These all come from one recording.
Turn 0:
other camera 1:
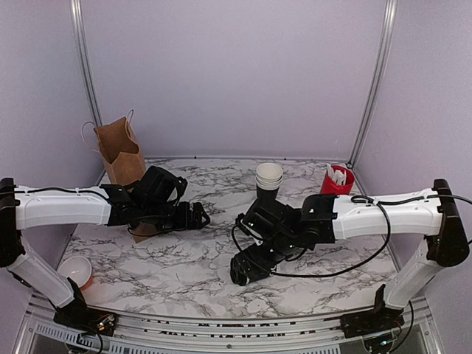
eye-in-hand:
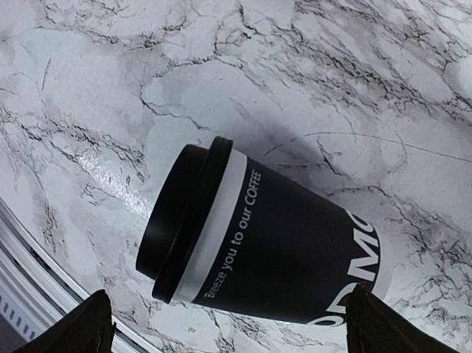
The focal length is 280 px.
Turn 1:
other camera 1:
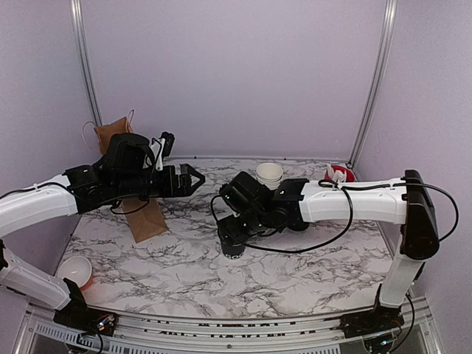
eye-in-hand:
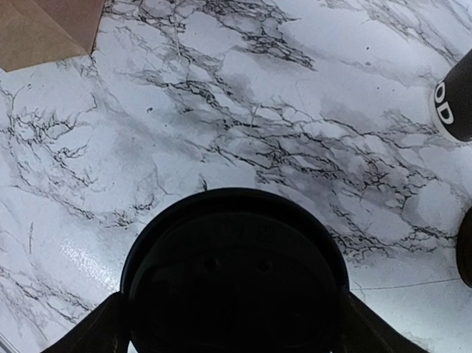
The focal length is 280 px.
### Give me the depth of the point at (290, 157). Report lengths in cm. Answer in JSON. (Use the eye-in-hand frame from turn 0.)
{"answer_cm": 18.4}

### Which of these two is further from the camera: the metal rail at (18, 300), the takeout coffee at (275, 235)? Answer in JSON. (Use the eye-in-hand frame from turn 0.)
{"answer": "metal rail"}

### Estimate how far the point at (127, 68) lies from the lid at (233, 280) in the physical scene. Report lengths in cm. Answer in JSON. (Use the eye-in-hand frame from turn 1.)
{"answer_cm": 21.3}

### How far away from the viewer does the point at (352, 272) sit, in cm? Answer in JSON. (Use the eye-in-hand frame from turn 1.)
{"answer_cm": 20.4}

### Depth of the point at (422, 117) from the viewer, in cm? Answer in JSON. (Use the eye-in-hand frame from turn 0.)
{"answer_cm": 17.6}

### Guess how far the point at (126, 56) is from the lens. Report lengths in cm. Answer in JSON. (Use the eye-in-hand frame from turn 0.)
{"answer_cm": 18.7}

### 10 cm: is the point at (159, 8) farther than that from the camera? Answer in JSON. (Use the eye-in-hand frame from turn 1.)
{"answer": true}

